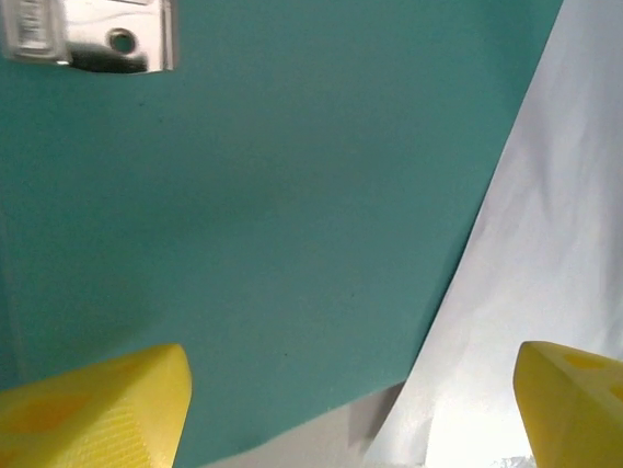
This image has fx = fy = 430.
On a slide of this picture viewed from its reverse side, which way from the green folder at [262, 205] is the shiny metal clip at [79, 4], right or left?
right
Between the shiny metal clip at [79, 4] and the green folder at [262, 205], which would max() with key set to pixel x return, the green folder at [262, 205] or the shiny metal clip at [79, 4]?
the green folder
